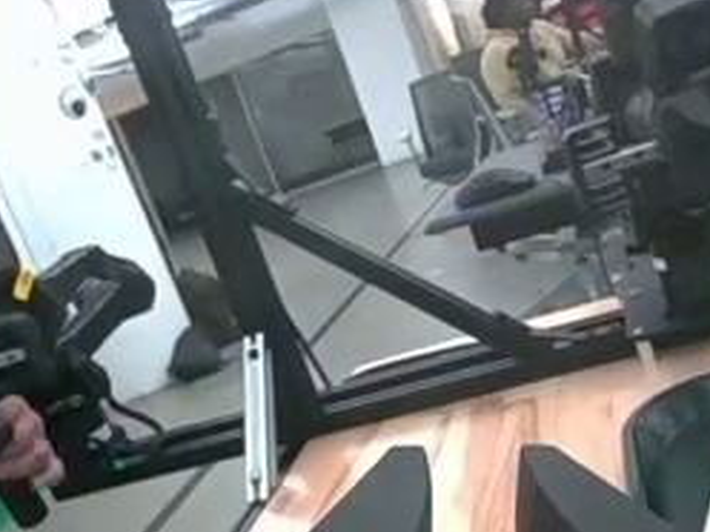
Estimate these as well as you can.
[request] Camera-wise, the surface at (302, 241) or the surface at (682, 490), which is closer?
[reply] The surface at (682, 490).
[request] ok so the surface at (161, 64) and the surface at (170, 378), which one is further away from the camera in this shot
[reply] The surface at (170, 378).
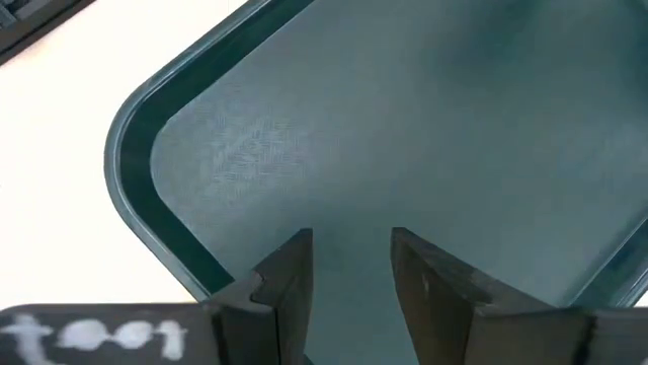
[request] ok so the surface at (463, 26) and the surface at (93, 84), which one is further away from the camera in this shot
[reply] The surface at (463, 26).
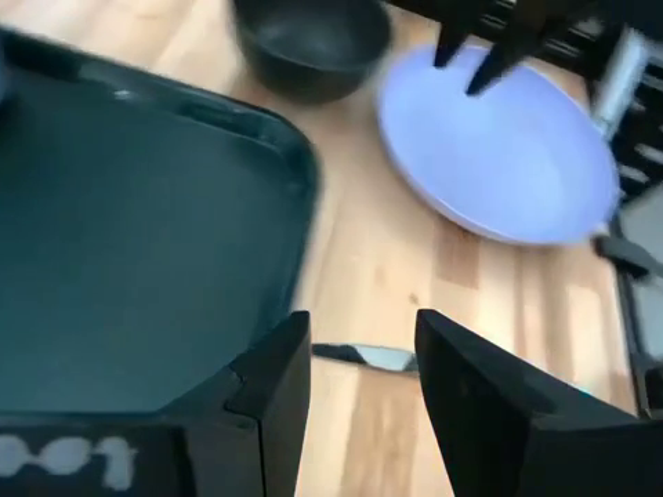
[request] ok so the surface at (87, 224) and the surface at (104, 374), which one is further away from the camera in this shot
[reply] The surface at (87, 224).
